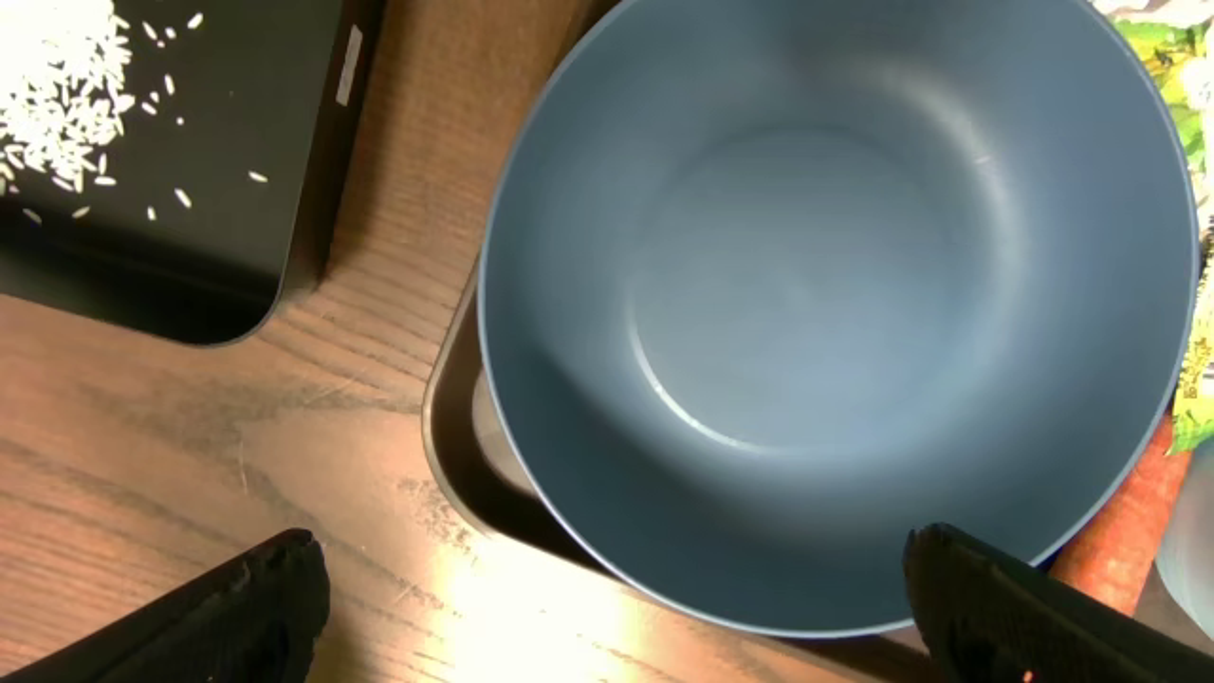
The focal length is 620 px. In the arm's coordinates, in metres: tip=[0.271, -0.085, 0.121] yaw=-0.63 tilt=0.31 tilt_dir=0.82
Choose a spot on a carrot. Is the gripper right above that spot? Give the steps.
Carrot: pixel (1103, 566)
Where the gripper would land: (595, 391)
Offset right in the picture ≈ 0.179 m
Offset up in the picture ≈ -0.062 m
Picture right, in the arm's axes = (cos(yaw), sin(yaw)) = (cos(-0.63), sin(-0.63)) = (0.808, -0.589)
Picture up, in the arm's axes = (-sin(yaw), cos(yaw)) = (0.589, 0.808)
Move = offset right × picture right + offset up × picture up = 0.179 × (0.808, -0.589) + (-0.062) × (0.589, 0.808) = (0.108, -0.156) m
Goal = tip + move = (0.271, -0.085) + (0.108, -0.156) = (0.379, -0.241) m
Length of the move = √(0.108² + (-0.156)²) = 0.190 m
Lined up (within 0.02 m)? 0.190 ≥ 0.02, so no
